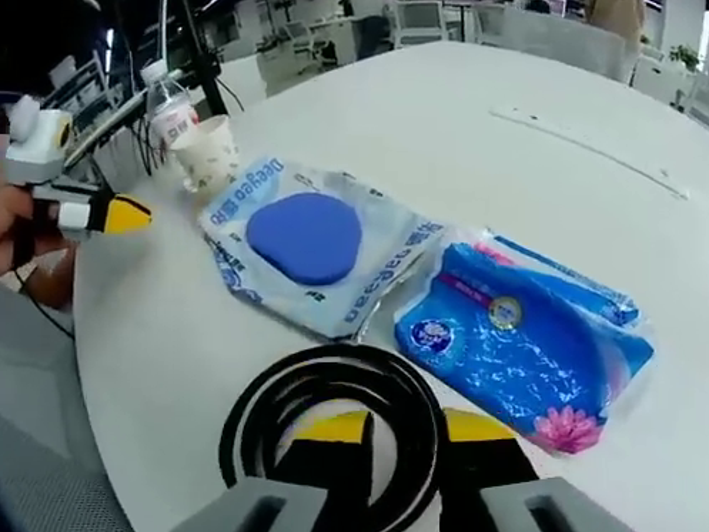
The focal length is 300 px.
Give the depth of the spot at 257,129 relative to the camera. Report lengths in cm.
Its depth is about 43.8 cm.
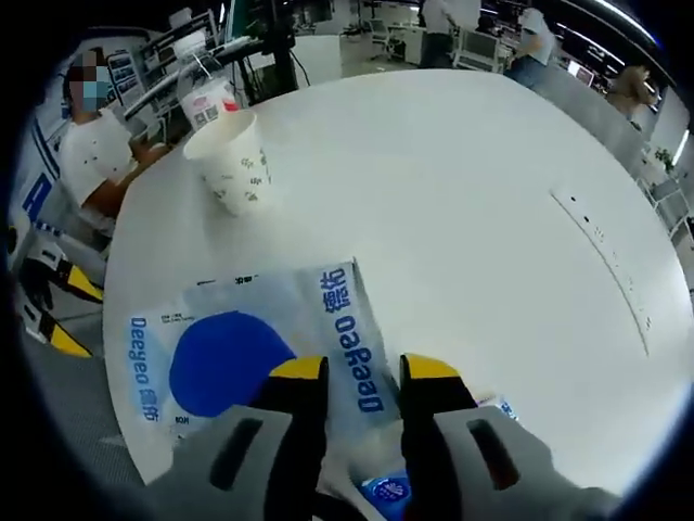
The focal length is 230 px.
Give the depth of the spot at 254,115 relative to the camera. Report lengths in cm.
Its depth is about 13.9 cm.
